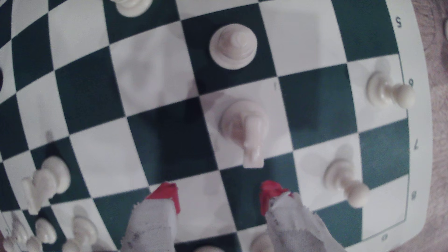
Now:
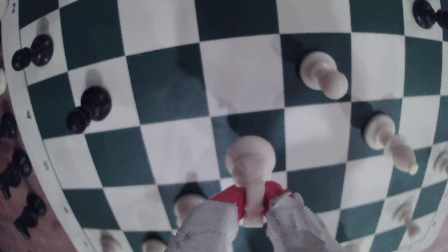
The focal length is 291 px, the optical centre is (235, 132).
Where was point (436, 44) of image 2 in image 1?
out of view
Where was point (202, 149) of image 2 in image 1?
[51, 105]
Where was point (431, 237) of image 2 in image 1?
[419, 219]
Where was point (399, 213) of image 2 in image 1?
[330, 176]
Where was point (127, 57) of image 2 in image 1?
[11, 39]
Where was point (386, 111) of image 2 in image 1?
[236, 21]
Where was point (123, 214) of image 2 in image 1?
[18, 190]
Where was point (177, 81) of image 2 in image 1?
[34, 46]
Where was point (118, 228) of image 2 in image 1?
[19, 208]
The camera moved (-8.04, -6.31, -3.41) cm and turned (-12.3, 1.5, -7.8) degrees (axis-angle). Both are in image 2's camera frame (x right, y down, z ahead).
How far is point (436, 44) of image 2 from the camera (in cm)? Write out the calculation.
In image 1: out of view, so can't triangulate
Depth by eye: about 12.5 cm
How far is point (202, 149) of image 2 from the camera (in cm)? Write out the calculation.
In image 1: (51, 105)
Lens distortion: too large to triangulate
Depth by eye: about 14.9 cm
